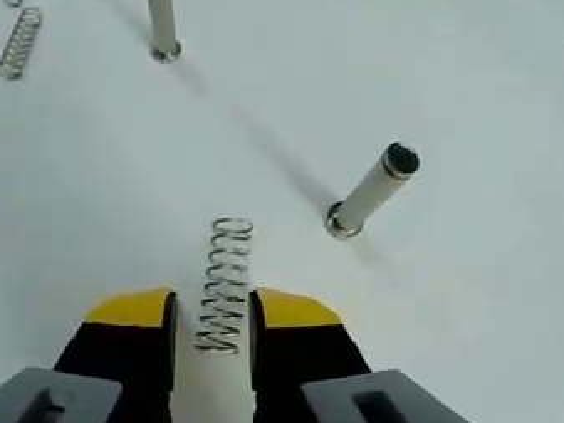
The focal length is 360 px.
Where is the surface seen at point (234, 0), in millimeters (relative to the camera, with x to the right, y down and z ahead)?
(-26, -133, 196)

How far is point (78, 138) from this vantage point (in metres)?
0.144

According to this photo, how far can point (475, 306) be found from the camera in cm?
15.1

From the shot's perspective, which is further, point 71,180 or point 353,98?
point 353,98

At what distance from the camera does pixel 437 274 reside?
15.3 cm

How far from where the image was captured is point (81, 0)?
17.7 centimetres

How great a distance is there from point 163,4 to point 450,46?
0.198 meters

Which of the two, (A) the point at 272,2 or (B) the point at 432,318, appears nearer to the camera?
(B) the point at 432,318

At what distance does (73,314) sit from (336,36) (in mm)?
204

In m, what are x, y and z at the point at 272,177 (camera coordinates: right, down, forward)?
(-0.004, -0.015, 0.156)

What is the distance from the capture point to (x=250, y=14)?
193 millimetres

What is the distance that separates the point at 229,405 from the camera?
120mm

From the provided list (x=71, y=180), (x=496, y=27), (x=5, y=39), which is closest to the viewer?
(x=71, y=180)

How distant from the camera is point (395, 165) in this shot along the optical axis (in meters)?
0.104

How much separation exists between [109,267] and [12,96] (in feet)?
0.377

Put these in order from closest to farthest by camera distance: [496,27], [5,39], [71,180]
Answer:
[71,180] → [5,39] → [496,27]

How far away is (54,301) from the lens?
11.8cm

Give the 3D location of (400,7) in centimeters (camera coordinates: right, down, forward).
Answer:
(9.6, -14.3, 22.4)

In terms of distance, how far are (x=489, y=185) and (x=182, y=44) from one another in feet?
0.629

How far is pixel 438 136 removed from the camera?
0.182m

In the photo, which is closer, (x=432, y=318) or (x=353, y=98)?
(x=432, y=318)

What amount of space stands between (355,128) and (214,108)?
0.071m

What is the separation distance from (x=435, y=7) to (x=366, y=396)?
280 millimetres
